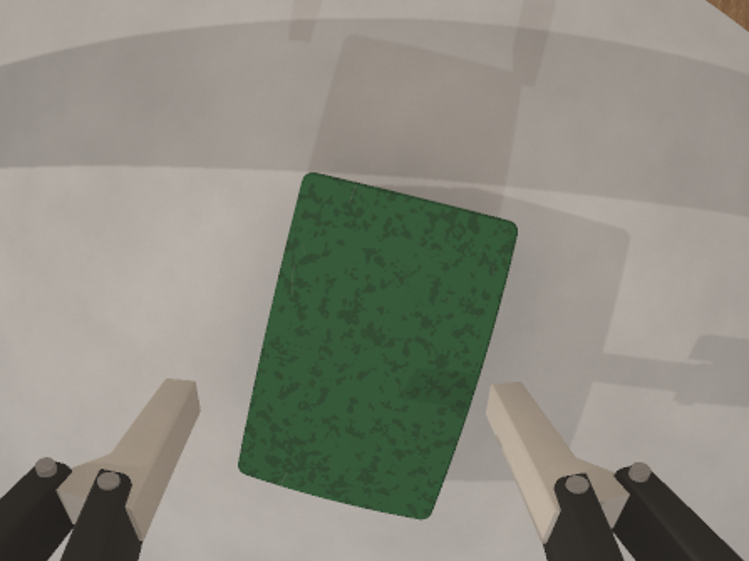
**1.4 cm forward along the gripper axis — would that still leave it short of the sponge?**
Yes.

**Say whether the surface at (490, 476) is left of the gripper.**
No.

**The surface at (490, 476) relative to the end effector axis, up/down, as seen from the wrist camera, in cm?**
7.1 down

